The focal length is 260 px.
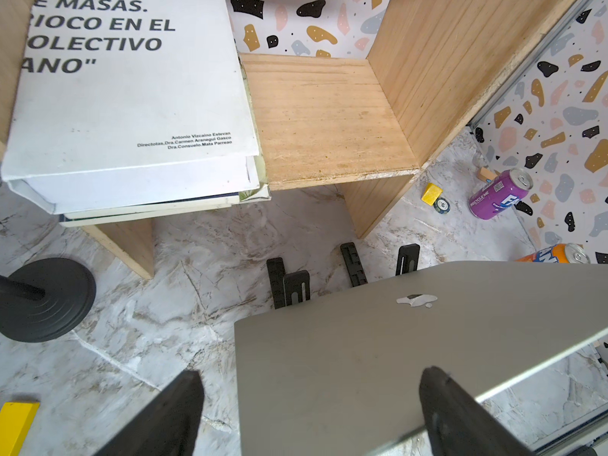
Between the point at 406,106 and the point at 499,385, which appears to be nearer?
the point at 499,385

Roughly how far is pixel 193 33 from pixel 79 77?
0.096 m

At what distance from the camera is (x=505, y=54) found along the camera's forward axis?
8.43 inches

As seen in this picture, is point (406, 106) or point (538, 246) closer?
point (406, 106)

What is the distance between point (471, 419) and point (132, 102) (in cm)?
25.1

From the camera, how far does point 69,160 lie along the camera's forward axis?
16.7cm

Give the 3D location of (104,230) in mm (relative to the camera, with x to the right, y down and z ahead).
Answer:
(-213, 3, 283)

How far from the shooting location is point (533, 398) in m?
0.442

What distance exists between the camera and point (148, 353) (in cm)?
37.3

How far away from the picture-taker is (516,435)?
1.353 ft

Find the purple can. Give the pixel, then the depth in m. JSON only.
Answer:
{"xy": [500, 193], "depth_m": 0.518}

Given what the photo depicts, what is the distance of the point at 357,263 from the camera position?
482 mm

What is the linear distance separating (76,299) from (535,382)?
0.784 m

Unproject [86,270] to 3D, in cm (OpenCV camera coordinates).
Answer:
(-32.9, 6.1, 40.0)

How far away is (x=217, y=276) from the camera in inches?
17.06

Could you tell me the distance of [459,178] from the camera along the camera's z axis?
2.095 feet

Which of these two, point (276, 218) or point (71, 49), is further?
point (276, 218)

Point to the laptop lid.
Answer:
(408,355)

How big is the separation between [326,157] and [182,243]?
11.53 inches
